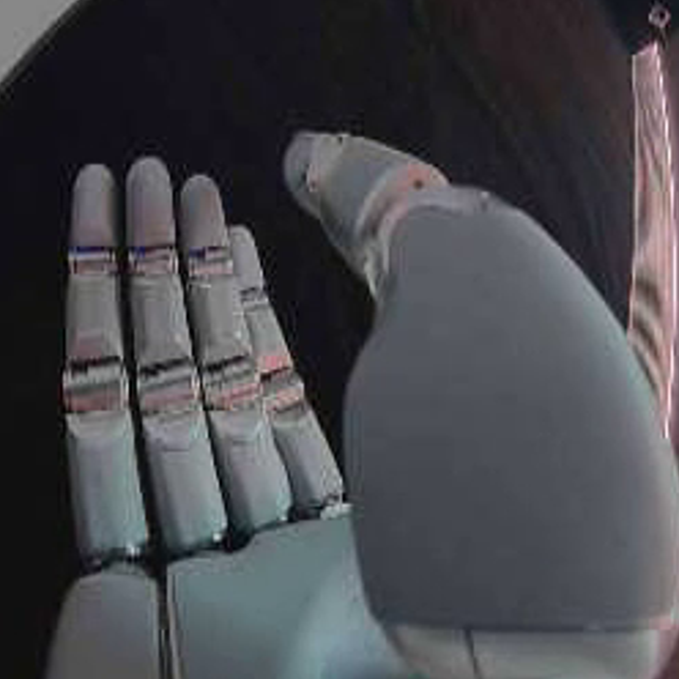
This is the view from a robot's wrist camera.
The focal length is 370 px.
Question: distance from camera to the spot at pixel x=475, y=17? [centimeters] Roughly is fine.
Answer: 82 centimeters.

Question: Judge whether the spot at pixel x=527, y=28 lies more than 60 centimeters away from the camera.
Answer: Yes.

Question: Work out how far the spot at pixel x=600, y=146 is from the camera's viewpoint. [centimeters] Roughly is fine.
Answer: 121 centimeters.

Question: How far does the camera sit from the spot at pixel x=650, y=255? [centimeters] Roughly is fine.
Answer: 127 centimeters.

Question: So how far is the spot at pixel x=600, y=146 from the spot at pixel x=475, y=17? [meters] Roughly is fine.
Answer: 0.82 meters.

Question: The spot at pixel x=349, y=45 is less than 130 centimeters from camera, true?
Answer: Yes.

